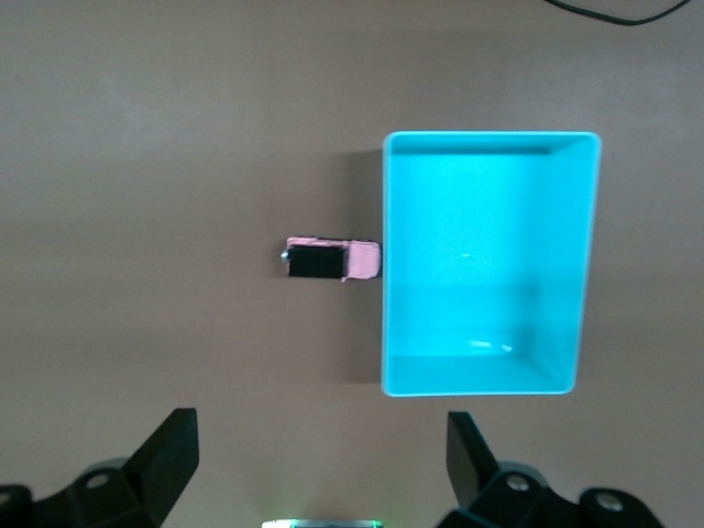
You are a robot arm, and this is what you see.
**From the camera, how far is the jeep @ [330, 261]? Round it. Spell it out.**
fifty-seven centimetres

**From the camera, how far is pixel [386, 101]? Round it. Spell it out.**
fifty-five centimetres

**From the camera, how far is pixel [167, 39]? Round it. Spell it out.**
fifty-three centimetres

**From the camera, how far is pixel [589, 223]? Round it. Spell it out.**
fifty-one centimetres

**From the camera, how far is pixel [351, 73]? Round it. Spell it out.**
fifty-four centimetres

